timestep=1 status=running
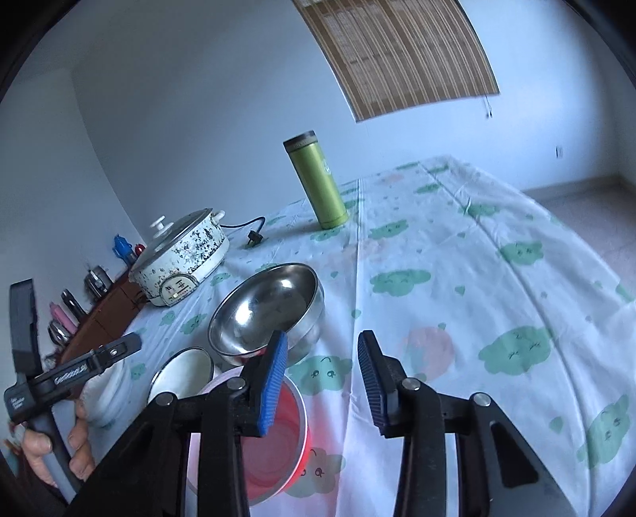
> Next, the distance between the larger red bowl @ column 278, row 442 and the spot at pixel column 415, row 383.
0.154 metres.
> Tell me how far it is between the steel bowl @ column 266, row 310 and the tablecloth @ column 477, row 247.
0.264 metres.
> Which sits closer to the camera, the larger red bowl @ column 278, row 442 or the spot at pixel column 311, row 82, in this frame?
The larger red bowl @ column 278, row 442.
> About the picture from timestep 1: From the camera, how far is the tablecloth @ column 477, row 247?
0.254 metres.
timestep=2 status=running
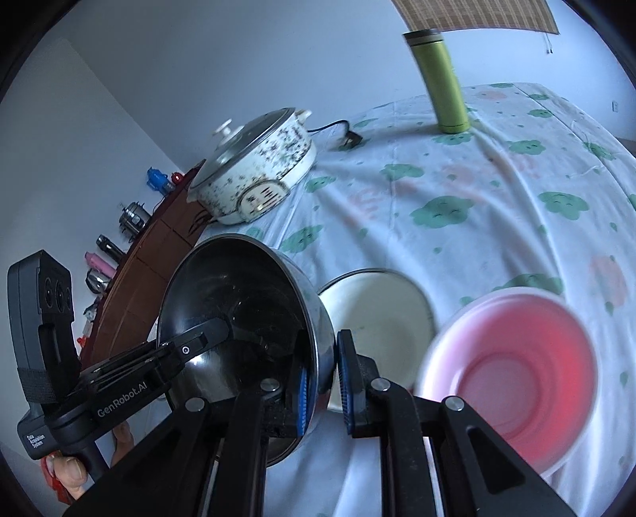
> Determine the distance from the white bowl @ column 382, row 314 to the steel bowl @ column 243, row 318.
0.114 metres.
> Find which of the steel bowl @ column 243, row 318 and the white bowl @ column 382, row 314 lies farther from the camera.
The white bowl.
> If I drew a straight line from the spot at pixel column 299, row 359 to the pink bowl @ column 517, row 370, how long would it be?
0.157 metres.
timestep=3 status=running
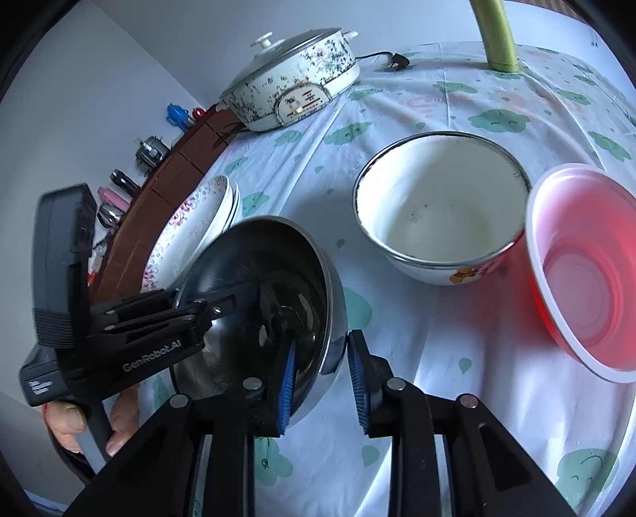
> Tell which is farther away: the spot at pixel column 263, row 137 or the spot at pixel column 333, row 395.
The spot at pixel column 263, row 137.
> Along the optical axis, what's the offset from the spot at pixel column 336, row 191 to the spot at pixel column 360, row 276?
-0.057 metres.
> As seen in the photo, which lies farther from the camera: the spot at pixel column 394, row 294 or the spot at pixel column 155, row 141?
The spot at pixel column 155, row 141.
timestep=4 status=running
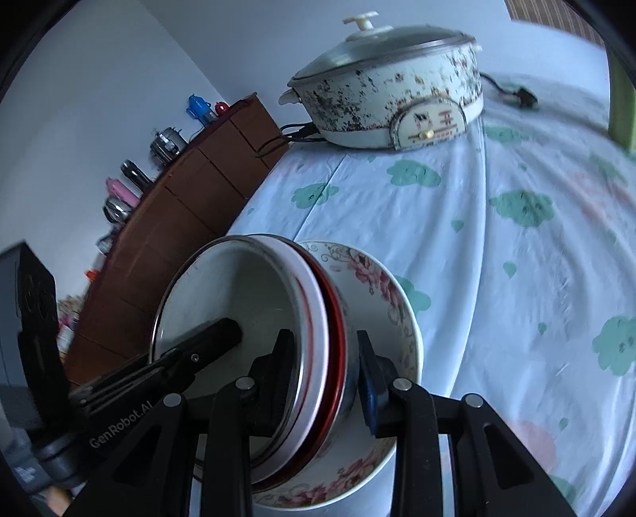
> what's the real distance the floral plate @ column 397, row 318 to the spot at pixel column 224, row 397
0.089 metres.
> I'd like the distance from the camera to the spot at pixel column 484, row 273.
0.148 metres.
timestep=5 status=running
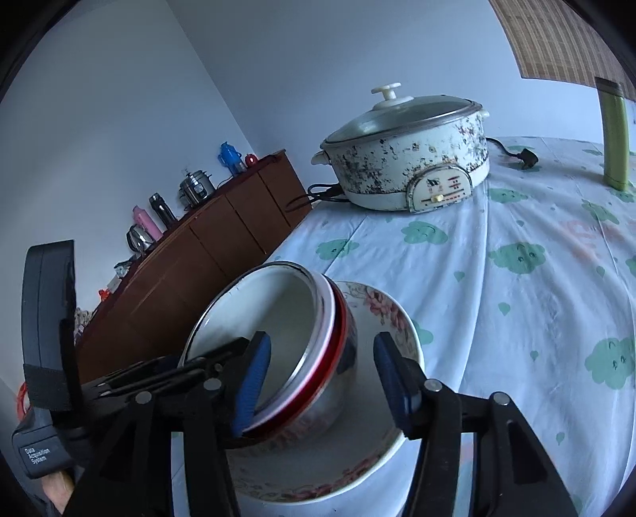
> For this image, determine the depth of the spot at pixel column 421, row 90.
1.175 metres.
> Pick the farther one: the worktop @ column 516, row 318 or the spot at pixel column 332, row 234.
The spot at pixel column 332, row 234.
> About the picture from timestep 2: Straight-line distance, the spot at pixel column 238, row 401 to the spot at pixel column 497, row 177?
0.328 metres.
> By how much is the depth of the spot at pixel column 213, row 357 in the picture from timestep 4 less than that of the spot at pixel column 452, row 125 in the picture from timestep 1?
1.196 metres.
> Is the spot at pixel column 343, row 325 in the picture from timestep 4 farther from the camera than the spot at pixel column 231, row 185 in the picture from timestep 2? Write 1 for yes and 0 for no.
0
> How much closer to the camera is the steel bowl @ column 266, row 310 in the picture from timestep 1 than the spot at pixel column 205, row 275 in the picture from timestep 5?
1.467 metres.
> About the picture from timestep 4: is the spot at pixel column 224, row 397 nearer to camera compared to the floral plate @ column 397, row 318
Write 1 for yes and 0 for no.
1
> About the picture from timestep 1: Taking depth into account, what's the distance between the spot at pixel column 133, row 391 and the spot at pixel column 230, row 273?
0.315 metres.
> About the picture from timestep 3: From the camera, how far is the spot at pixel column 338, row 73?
0.313 metres.
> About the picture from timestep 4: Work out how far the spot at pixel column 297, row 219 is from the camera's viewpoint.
0.276 metres.
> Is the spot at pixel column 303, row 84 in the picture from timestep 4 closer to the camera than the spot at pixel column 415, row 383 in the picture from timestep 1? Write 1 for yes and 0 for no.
0
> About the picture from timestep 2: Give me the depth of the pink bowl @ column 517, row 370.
0.123 metres.
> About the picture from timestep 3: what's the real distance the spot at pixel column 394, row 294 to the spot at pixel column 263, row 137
0.405 metres.
